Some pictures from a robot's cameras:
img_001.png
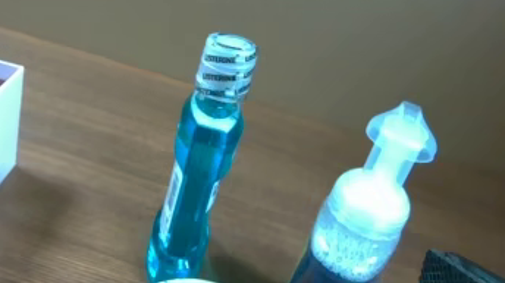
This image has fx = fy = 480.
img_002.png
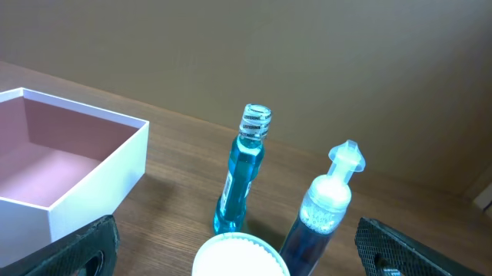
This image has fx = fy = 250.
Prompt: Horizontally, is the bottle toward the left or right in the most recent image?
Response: right

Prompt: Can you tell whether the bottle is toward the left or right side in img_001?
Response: right

